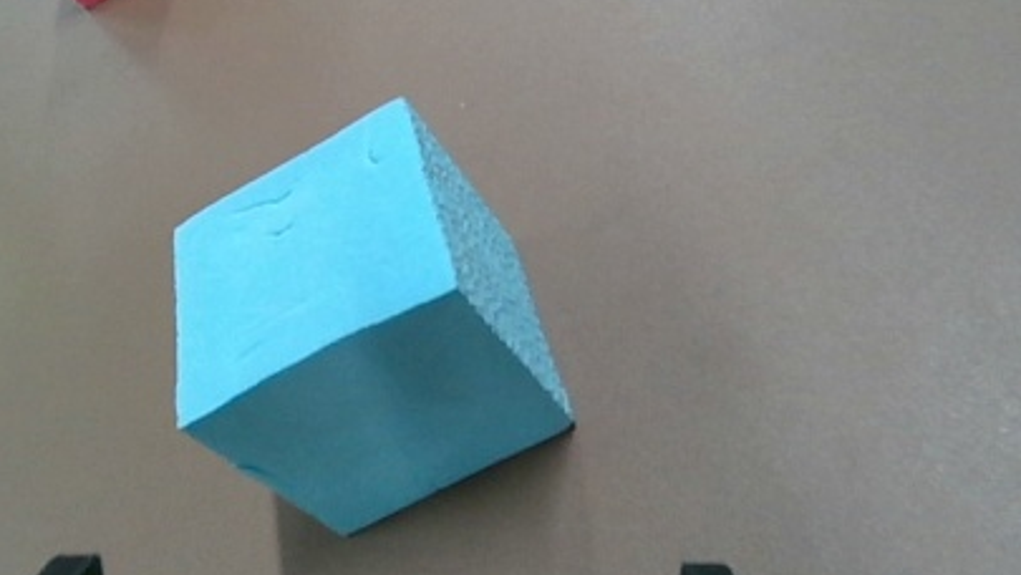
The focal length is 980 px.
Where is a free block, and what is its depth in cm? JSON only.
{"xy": [366, 361], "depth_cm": 18.9}
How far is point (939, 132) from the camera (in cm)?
22.3
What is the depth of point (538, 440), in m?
0.220
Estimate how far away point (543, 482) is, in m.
0.217
